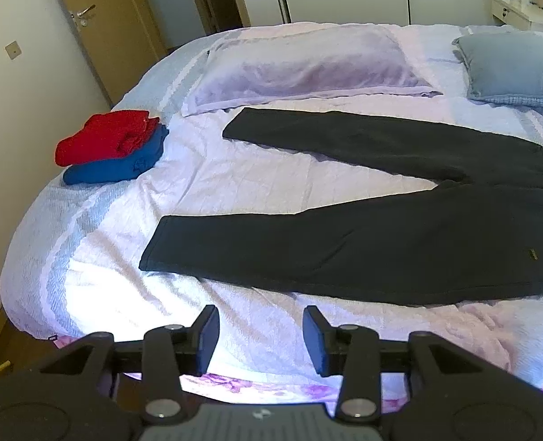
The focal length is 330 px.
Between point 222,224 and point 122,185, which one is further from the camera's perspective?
point 122,185

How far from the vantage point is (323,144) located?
74.2cm

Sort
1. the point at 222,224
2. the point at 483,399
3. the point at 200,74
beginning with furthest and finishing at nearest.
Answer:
1. the point at 200,74
2. the point at 222,224
3. the point at 483,399

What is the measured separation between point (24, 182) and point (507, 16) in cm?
275.4

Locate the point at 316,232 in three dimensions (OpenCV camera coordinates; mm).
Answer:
(72, 19, 532)

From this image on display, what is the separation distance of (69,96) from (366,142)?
1722mm

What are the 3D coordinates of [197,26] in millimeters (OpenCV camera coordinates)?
(-657, -1796, 2698)

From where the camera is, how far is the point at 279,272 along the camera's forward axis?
19.32 inches

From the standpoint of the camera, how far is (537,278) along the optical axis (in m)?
0.385

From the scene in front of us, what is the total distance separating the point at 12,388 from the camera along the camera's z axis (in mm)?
53

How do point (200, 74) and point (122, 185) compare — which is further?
point (200, 74)

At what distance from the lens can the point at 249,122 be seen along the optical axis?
852mm

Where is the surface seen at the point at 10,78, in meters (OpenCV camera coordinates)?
(-1.254, -0.713, 1.165)

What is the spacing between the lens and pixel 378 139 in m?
0.719

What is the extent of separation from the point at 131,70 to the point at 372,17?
1.634m

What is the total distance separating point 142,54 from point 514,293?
8.038ft

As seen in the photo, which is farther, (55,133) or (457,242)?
(55,133)

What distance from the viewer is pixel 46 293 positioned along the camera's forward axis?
55.8cm

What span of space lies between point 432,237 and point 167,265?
42.4 centimetres

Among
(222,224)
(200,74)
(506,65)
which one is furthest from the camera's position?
(200,74)

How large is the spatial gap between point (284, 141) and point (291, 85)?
237 millimetres

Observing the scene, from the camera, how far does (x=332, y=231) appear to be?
1.726ft

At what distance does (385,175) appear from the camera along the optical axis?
0.642 meters
